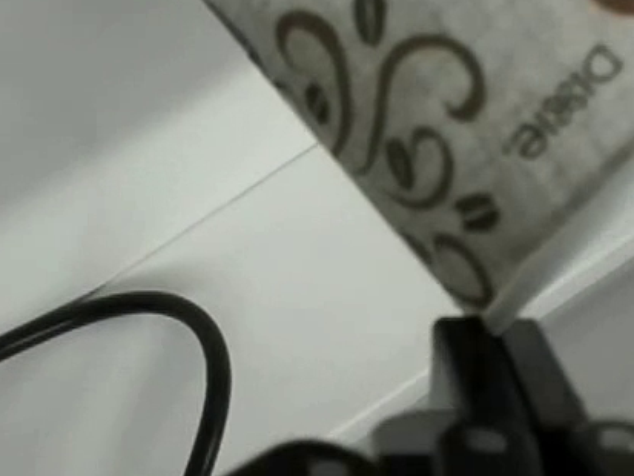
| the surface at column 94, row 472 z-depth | 418 mm |
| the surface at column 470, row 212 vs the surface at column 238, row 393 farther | the surface at column 238, row 393 |
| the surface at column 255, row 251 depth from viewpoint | 441 mm |
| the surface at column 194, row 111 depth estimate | 385 mm |
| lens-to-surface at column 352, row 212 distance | 442 mm |
